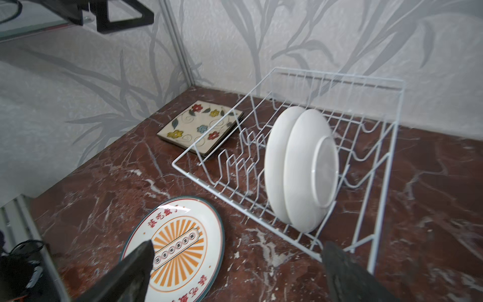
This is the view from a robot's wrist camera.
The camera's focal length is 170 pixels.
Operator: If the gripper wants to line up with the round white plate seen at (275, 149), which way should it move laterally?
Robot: Right.
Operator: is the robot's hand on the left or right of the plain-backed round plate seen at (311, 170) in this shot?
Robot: Left.
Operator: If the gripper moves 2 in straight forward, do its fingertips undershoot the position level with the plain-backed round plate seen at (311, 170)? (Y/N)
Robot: Y.
